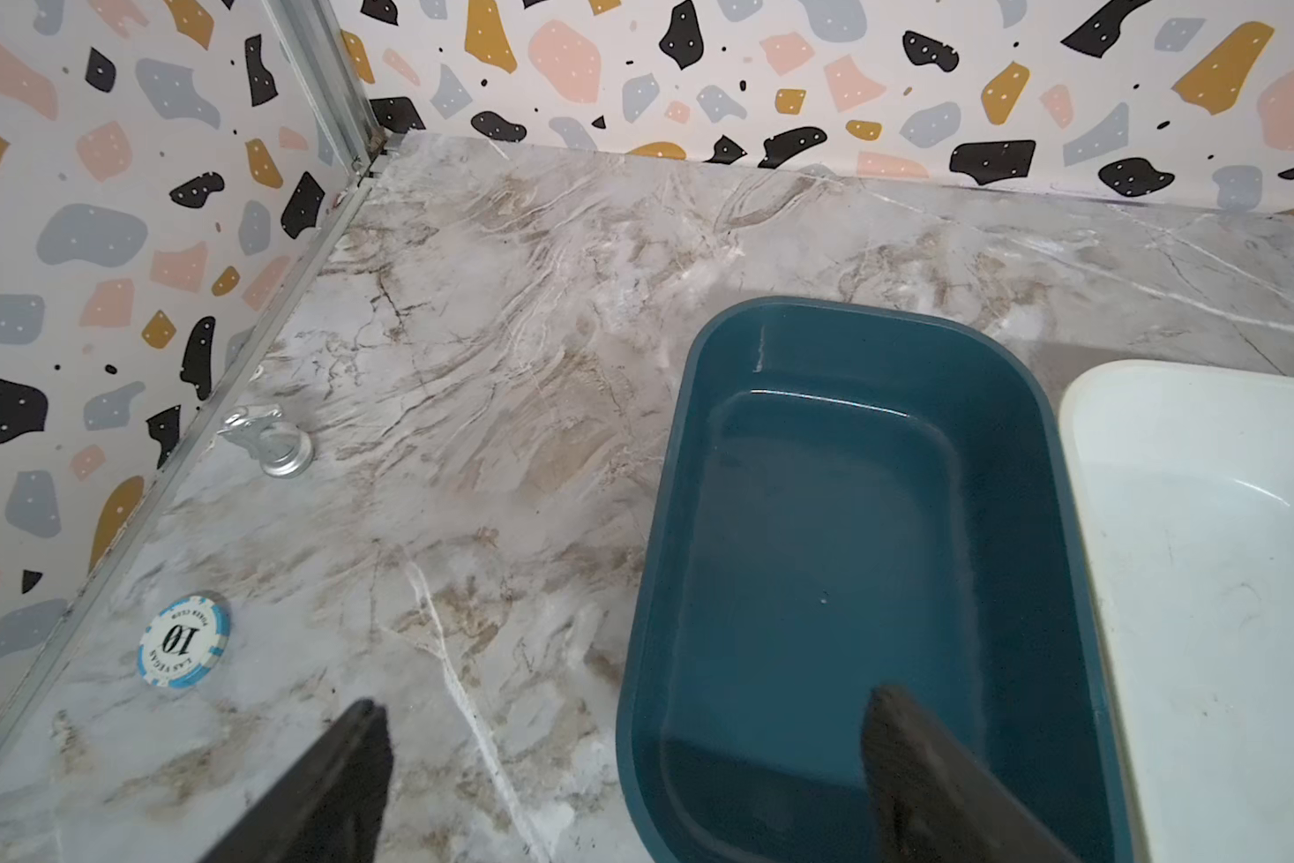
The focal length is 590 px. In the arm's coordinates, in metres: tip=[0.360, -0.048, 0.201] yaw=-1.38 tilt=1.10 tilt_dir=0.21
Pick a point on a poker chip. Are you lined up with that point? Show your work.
Poker chip: pixel (181, 648)
Spot straight below the gripper: (629, 790)
Offset right in the picture: about -0.218 m
Offset up in the picture: about 0.059 m
Picture right, in the arm's axes = (cos(yaw), sin(yaw)) = (cos(-1.38), sin(-1.38)) = (0.190, -0.982)
Picture up, in the arm's axes = (-sin(yaw), cos(yaw)) = (0.982, 0.190)
Move = offset right * picture right + offset up * picture up = -0.218 * (0.190, -0.982) + 0.059 * (0.982, 0.190) = (0.017, 0.225) m
Target = tip + move = (0.360, -0.048) + (0.017, 0.225) = (0.377, 0.177) m
Distance to move = sqrt(0.017^2 + 0.225^2) = 0.226 m
Lined up (within 0.02 m)? 0.226 >= 0.02, so no
